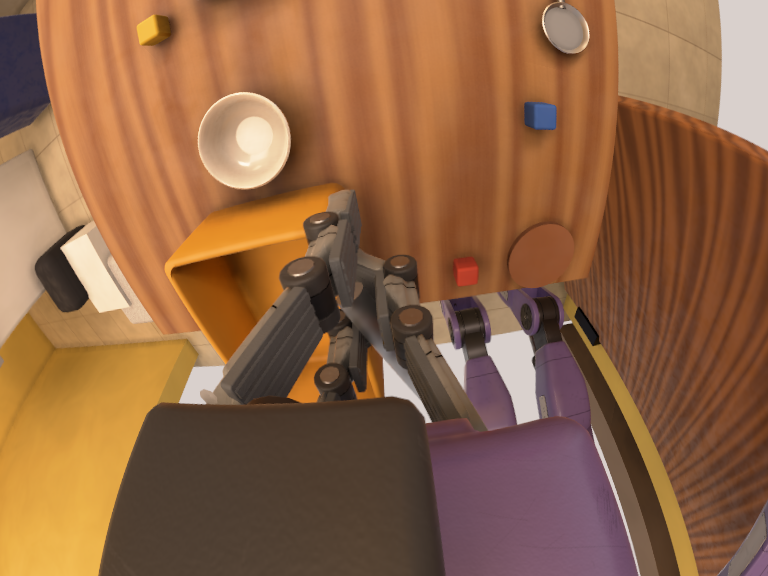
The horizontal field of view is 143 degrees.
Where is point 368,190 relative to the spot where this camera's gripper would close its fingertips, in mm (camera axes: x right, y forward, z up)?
(-4, 103, 75)

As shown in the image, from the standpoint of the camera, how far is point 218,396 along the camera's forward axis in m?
0.062

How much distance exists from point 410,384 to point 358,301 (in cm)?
6.5

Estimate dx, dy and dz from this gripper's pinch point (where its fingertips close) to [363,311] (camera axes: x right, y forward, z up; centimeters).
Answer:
(0.0, -2.2, -1.9)

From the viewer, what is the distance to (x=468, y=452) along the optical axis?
39mm

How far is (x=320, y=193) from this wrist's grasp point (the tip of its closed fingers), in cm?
10.5

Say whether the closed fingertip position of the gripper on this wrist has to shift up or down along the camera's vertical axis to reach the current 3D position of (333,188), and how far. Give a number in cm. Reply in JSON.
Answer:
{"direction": "up", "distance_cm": 7.0}

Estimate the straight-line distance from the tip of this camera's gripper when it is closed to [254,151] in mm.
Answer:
157

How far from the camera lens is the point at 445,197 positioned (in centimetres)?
26.2

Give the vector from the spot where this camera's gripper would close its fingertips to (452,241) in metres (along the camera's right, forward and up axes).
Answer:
(0.075, 0.137, 0.036)

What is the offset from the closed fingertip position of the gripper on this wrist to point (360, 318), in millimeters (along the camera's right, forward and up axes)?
(-1, -21, -23)

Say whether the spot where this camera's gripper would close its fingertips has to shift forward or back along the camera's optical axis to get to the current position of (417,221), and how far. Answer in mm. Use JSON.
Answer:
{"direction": "forward", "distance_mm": 123}

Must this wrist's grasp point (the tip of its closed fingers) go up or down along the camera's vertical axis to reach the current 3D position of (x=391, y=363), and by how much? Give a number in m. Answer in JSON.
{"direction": "down", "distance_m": 0.048}

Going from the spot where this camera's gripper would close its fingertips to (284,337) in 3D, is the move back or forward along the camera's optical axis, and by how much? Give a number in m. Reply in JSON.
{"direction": "back", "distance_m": 0.078}

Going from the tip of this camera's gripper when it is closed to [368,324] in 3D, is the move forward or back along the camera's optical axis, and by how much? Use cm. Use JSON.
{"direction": "back", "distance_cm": 1.8}

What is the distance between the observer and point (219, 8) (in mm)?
144

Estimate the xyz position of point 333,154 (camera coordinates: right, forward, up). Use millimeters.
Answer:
(-42, 235, 110)

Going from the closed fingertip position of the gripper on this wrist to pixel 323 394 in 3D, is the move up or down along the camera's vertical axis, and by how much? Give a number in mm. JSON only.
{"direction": "down", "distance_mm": 52}
